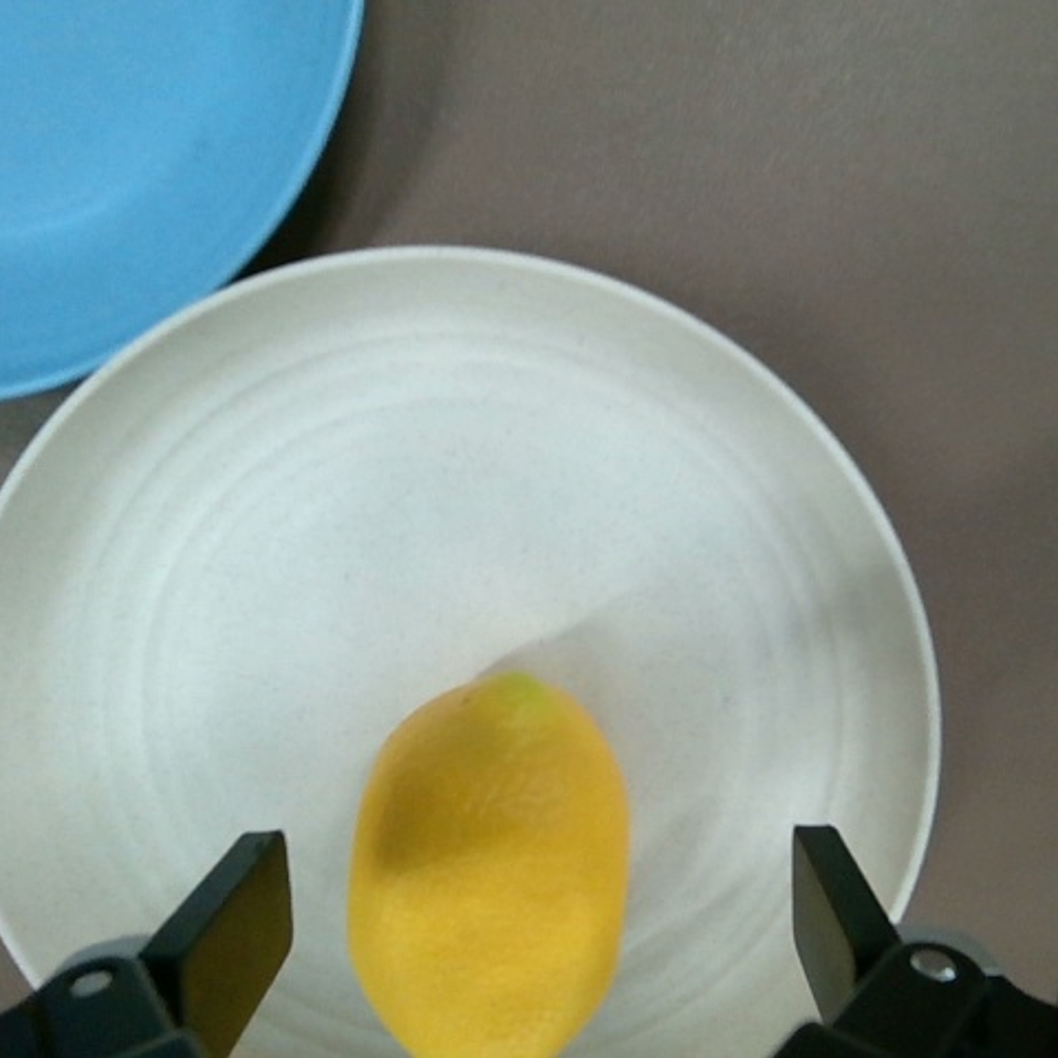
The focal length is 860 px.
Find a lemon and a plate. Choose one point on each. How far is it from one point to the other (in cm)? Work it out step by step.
Lemon: pixel (490, 871), depth ≈ 15.9 cm
Plate: pixel (329, 552), depth ≈ 19.7 cm
Offset across the image ≈ 7.2 cm
Depth offset = 19.7 − 15.9 = 3.8 cm
Straight-line distance = √(offset across the image² + depth offset²) = √(7.2² + 3.8²) = 8.1 cm
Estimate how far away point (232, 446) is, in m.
0.186
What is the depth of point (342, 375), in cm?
18.5
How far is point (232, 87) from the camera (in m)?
0.187
